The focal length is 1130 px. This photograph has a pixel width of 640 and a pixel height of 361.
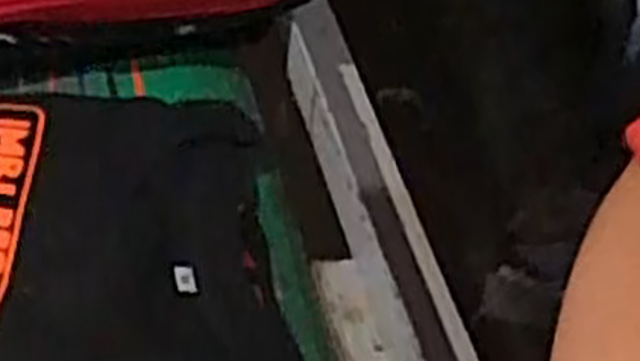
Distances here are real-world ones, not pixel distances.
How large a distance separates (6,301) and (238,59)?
21.2 cm

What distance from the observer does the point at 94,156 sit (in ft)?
1.783

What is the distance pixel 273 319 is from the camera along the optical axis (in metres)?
0.504

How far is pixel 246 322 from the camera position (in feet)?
1.631

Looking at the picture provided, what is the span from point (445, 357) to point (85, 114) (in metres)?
0.213

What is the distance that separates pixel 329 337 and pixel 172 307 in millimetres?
73

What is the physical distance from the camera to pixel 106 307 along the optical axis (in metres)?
0.479

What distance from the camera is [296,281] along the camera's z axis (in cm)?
52.6

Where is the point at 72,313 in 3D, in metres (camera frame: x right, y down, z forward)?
(-0.106, 0.056, 0.473)

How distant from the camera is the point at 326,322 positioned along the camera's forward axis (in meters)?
0.515

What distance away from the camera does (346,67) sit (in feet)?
2.085

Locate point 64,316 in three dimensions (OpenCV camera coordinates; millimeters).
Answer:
(-108, 57, 471)

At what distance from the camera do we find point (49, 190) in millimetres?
523

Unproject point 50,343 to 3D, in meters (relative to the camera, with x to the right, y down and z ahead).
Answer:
(-0.111, 0.067, 0.458)

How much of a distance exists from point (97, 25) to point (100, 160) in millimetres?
86
